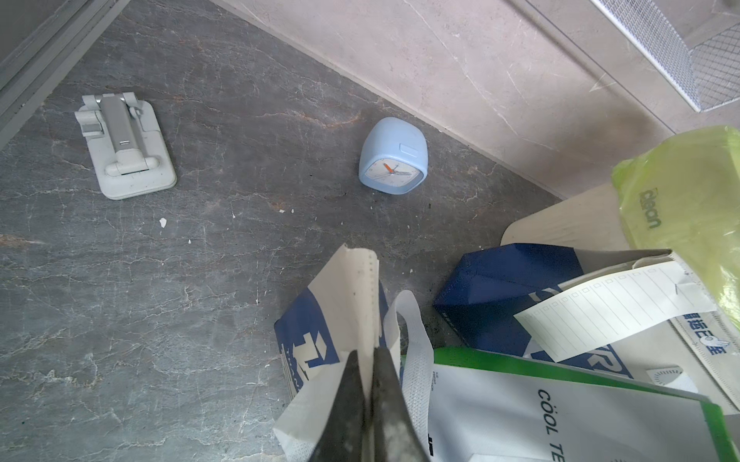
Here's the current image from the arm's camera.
If the robot picked up the light blue clock, which horizontal direction would it need to carry it to reach the torn-edged receipt? -> right
Is the width of the light blue clock larger than 14 cm? Reply YES or NO. -> NO
When the light blue clock is moved over to the torn-edged receipt, does it end up farther from the camera or closer to it? -> closer
Using the torn-edged receipt as the anchor, which vertical direction in the image is the light blue clock? Answer up or down. -> up
